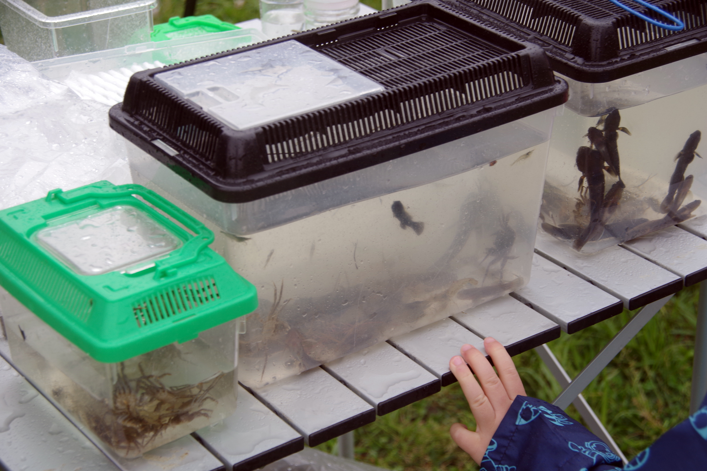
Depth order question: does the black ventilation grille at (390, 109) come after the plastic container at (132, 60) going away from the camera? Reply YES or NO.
NO

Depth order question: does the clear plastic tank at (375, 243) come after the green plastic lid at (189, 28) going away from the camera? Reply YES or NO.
NO

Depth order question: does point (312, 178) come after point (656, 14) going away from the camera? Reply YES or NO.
NO

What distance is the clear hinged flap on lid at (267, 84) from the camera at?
~1045 millimetres

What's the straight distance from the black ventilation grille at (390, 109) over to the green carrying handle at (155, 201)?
~223 millimetres

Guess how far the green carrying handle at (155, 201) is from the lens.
~1036 millimetres

